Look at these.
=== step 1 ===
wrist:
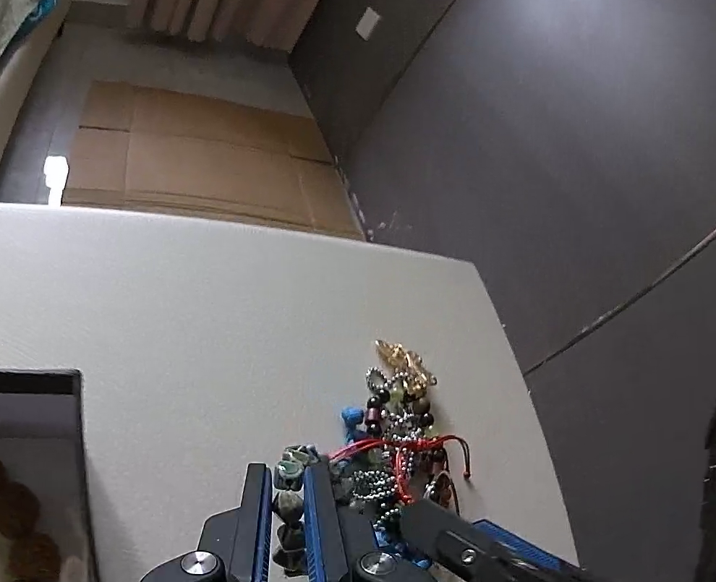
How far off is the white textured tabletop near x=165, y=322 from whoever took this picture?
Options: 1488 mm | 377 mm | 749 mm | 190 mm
190 mm
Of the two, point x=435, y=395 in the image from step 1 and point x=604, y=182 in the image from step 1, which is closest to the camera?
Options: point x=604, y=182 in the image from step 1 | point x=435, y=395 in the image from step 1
point x=435, y=395 in the image from step 1
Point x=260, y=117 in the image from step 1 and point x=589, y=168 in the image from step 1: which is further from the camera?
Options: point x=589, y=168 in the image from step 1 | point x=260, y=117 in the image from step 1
point x=260, y=117 in the image from step 1
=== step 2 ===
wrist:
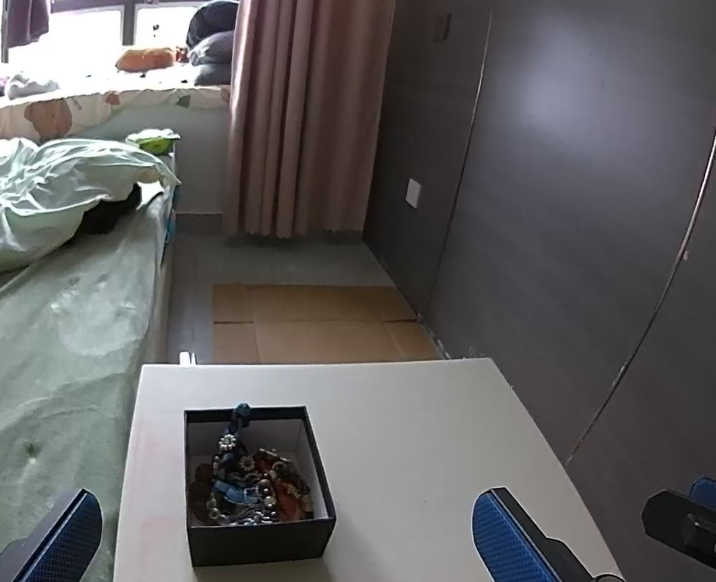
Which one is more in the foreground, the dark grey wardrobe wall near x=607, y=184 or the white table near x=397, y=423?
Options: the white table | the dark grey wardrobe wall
the white table
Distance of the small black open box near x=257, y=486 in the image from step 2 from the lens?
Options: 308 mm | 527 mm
308 mm
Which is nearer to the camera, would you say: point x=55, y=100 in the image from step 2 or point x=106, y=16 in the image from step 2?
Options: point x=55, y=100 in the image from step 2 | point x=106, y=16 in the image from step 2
point x=55, y=100 in the image from step 2
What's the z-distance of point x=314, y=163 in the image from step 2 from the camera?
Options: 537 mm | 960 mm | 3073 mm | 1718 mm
1718 mm
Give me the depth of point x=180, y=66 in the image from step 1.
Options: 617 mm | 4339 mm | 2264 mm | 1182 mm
1182 mm
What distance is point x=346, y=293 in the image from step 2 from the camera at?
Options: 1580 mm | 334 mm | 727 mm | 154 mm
1580 mm
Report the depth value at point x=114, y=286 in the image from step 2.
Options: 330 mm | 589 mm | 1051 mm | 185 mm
589 mm
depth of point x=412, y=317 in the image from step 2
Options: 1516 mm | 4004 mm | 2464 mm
1516 mm
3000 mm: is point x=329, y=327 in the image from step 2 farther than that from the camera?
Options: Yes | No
No
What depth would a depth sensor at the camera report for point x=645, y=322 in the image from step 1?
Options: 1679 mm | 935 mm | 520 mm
520 mm
